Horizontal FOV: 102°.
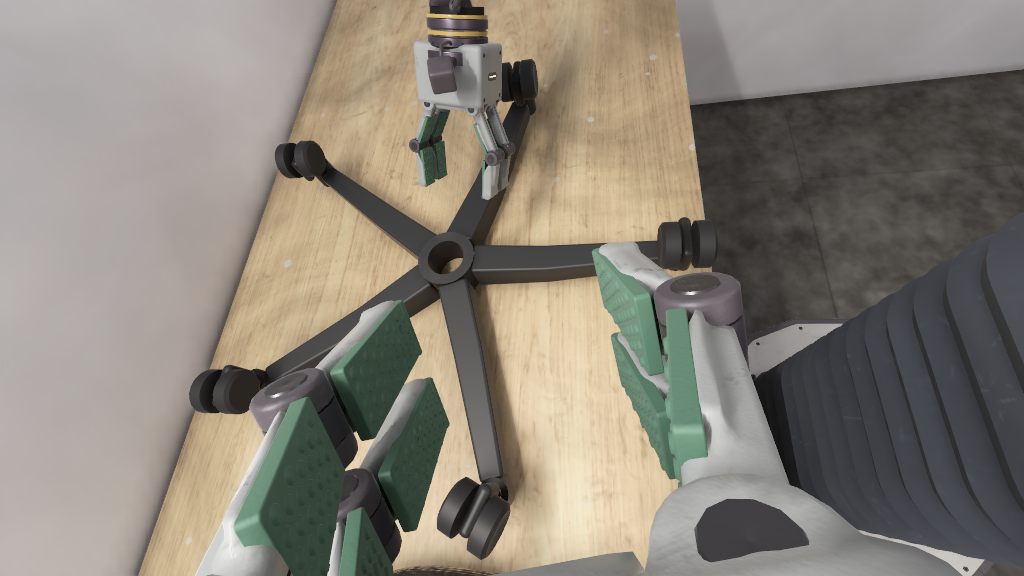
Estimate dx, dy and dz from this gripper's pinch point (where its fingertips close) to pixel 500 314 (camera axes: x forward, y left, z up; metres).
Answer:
(0.421, 0.016, -0.011)

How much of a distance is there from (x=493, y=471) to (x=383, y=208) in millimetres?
392

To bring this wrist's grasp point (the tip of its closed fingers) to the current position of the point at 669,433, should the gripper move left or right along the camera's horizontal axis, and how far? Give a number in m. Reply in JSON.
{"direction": "right", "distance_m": 0.019}

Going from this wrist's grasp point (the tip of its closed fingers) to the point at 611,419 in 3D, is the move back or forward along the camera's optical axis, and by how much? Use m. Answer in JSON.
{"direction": "forward", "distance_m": 0.343}

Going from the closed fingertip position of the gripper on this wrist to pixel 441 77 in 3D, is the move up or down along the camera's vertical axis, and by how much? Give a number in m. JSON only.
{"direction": "up", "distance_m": 0.220}

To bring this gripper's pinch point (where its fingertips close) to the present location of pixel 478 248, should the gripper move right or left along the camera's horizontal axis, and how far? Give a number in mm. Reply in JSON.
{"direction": "left", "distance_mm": 44}

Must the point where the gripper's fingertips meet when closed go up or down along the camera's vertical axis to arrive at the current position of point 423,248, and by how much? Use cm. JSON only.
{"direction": "up", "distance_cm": 7.6}

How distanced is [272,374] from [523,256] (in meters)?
0.351

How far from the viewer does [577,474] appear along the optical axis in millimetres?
455

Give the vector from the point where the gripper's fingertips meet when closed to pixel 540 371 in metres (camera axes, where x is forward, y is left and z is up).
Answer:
(0.381, -0.034, -0.078)

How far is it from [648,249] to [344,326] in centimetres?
39.3

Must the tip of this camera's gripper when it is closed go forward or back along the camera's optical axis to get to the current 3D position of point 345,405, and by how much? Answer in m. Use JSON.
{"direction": "back", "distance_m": 0.030}

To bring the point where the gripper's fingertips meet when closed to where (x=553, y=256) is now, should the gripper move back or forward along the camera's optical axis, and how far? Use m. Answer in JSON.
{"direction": "forward", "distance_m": 0.393}

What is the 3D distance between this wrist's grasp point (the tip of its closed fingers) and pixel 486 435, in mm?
346

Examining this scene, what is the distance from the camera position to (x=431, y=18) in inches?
16.32

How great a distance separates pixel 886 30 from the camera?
137.2cm

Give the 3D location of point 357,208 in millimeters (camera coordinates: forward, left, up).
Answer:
(618, 230, 118)

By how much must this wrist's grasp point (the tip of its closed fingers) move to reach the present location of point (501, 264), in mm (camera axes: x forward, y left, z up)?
(400, 14, 53)

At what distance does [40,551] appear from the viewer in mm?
427

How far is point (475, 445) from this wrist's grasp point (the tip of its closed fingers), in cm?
34.9
